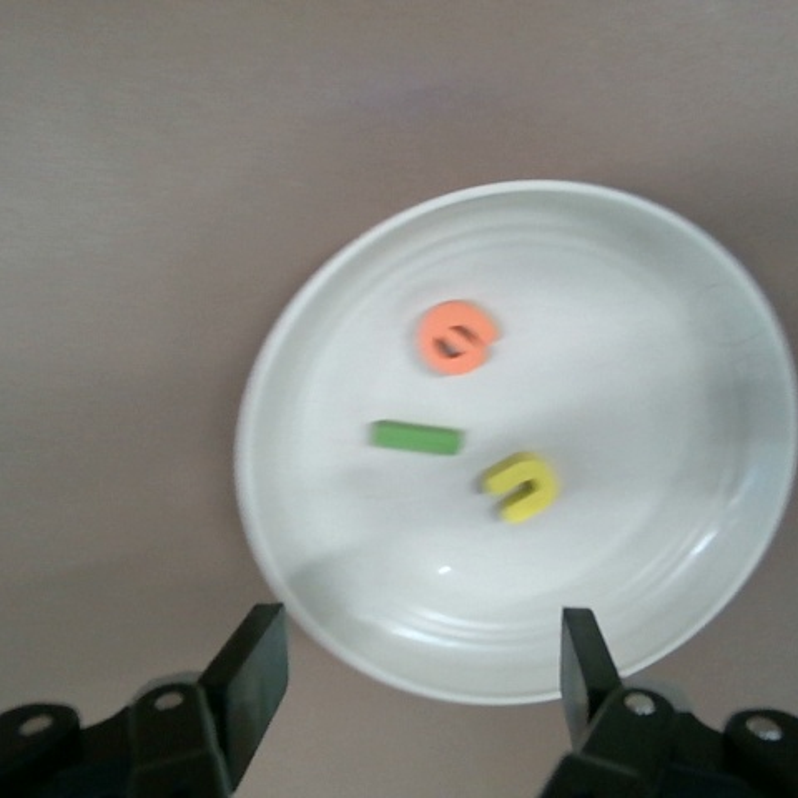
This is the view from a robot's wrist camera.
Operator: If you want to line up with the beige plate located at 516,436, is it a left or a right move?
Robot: right
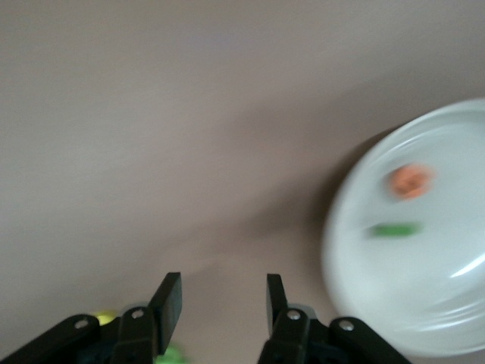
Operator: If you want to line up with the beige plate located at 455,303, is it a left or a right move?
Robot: right
